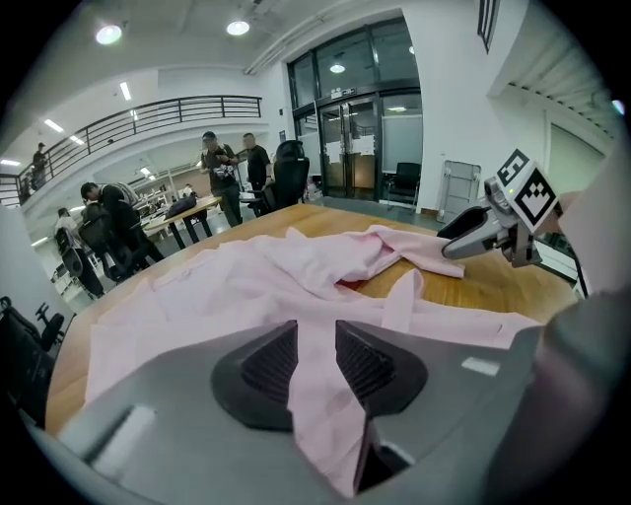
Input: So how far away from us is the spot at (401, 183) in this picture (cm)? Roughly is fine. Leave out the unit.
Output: 266
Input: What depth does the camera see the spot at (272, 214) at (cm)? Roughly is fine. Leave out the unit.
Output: 57
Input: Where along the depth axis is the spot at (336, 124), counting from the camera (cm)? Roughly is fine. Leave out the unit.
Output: 310
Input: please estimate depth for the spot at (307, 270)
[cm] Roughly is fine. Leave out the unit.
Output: 21
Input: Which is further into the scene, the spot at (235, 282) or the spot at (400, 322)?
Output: spot at (235, 282)
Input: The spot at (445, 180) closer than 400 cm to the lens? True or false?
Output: true
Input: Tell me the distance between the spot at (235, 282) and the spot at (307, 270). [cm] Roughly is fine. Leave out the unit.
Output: 12
